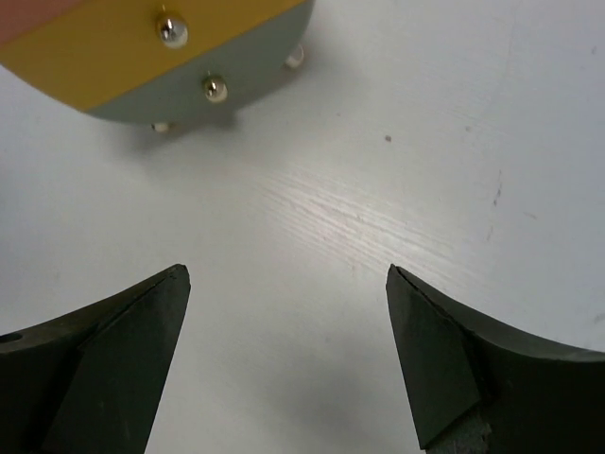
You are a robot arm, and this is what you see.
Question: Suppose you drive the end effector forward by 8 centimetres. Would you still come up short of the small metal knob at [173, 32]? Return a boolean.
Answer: True

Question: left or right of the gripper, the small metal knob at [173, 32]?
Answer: left

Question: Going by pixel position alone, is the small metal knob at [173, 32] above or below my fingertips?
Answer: Above

